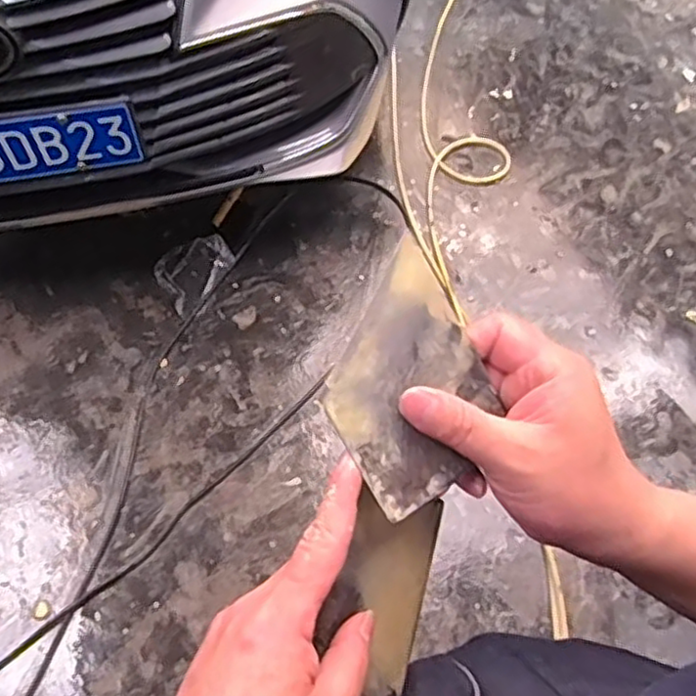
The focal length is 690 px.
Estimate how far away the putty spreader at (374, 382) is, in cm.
31.1
